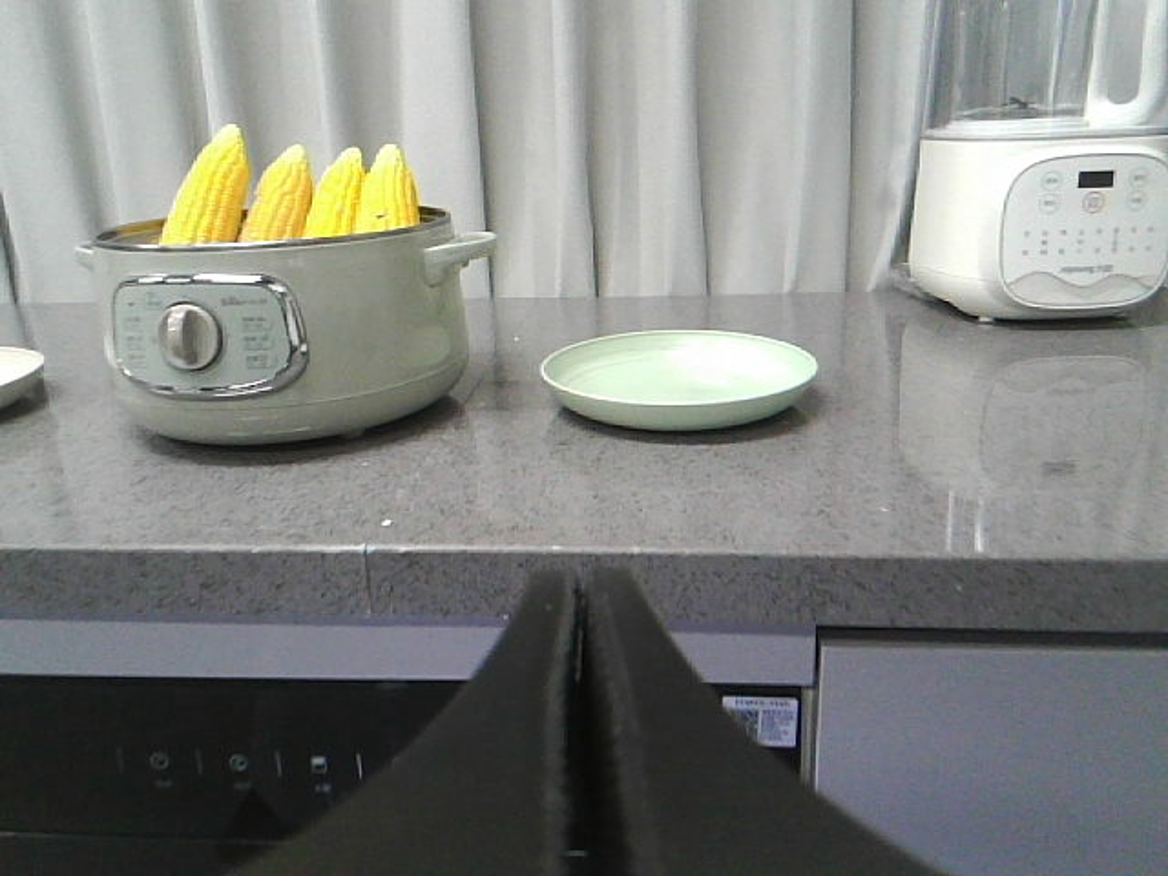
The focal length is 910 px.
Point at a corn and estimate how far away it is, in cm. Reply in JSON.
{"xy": [294, 192], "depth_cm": 68.6}
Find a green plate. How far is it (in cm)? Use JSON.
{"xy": [679, 378], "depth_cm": 69.3}
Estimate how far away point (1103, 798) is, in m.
0.47
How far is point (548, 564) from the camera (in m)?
0.44
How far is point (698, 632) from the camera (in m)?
0.46
